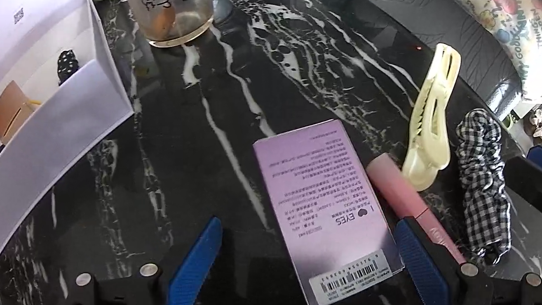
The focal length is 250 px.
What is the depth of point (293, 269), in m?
0.118
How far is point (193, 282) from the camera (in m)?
0.078
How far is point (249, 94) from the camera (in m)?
0.170
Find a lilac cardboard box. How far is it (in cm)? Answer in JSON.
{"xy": [333, 225], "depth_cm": 11.7}
